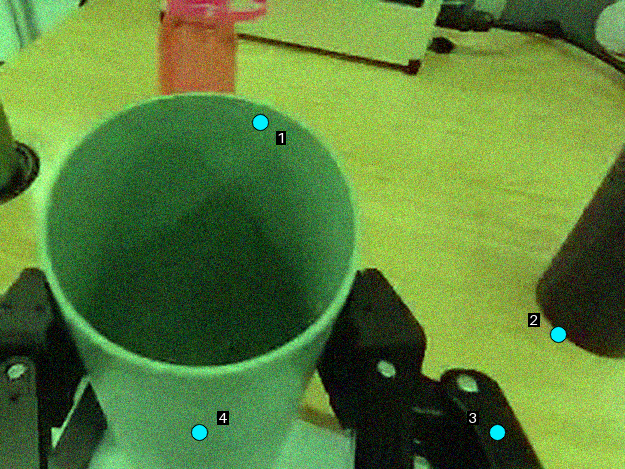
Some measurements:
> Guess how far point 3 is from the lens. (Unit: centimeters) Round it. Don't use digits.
Twelve centimetres.
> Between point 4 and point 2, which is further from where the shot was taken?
Point 2.
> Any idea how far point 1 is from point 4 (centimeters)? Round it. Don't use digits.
Eight centimetres.
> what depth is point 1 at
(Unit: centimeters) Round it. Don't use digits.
Fourteen centimetres.
